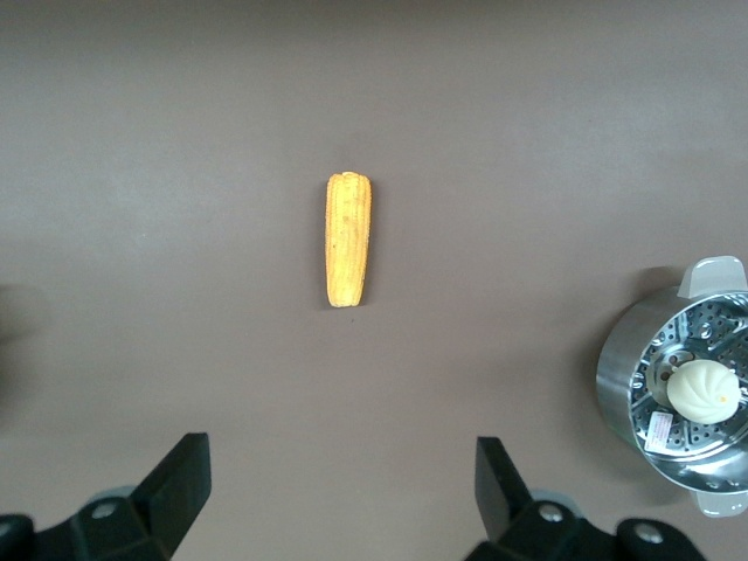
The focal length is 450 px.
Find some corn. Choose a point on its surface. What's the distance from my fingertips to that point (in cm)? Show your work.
Where the fingertips would meet: at (347, 447), depth: about 16.4 cm
Corn: at (348, 189), depth: about 50.7 cm
Ahead = object depth - fingertip depth = 50.7 - 16.4 = 34.3 cm
Right of the fingertips: about -2.1 cm
Down from the fingertips: about -16.3 cm
Straight-line distance = sqrt(ahead^2 + right^2 + down^2) = sqrt(34.3^2 + (-2.1)^2 + (-16.3)^2) = 38.0 cm
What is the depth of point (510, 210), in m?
0.560
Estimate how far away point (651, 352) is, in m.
0.578
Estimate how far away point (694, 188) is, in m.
0.563
